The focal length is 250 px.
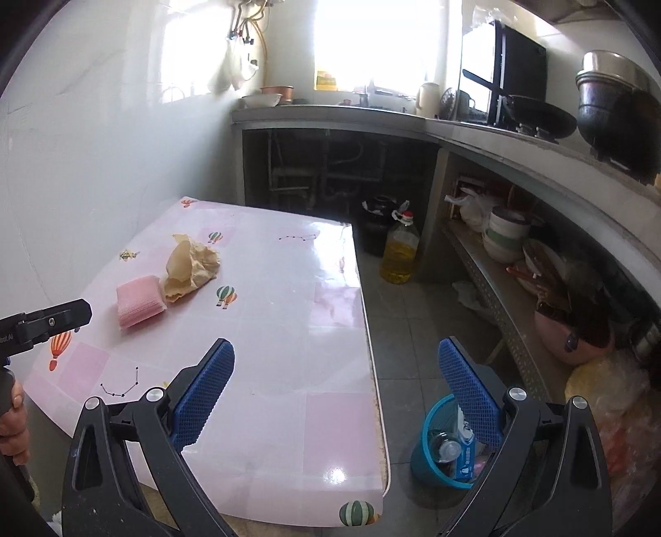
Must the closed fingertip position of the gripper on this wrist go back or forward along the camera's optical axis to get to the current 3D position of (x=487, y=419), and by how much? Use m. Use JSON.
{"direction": "back", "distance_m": 0.068}

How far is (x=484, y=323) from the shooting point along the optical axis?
100.8cm

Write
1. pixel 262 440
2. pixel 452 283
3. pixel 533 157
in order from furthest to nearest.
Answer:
pixel 452 283 → pixel 533 157 → pixel 262 440

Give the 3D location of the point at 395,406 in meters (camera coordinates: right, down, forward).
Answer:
(0.183, 0.421, 0.702)

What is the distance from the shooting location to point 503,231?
2.258 feet

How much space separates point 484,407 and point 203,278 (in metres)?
0.425

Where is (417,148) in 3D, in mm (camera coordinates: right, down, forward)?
(478, -729, 1329)

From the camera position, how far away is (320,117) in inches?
41.00

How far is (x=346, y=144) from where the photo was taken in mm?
1380

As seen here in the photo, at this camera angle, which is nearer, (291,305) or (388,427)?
(291,305)

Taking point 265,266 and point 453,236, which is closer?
point 265,266

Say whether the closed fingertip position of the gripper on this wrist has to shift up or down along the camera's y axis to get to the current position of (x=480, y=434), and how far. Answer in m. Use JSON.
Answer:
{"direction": "down", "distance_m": 0.019}

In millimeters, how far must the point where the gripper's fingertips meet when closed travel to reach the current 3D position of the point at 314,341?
202

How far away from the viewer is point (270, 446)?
0.199 metres

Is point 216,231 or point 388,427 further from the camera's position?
point 388,427

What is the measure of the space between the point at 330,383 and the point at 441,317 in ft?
2.983

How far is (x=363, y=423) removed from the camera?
0.756 feet

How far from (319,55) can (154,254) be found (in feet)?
5.503

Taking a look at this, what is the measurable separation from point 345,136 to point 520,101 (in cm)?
89.2

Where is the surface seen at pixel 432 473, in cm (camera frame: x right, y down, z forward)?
(19.2, 40.8, 36.6)

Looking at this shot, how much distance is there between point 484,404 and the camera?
0.066 m

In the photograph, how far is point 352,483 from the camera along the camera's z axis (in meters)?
0.174

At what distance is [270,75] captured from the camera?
1321 mm

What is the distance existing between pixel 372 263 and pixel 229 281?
1.022 meters

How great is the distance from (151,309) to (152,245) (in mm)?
270

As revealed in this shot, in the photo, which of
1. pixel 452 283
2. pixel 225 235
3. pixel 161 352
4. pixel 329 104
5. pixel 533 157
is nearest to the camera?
pixel 161 352

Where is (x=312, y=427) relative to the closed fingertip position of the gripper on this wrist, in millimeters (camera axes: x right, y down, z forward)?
(-26, 121, 94)
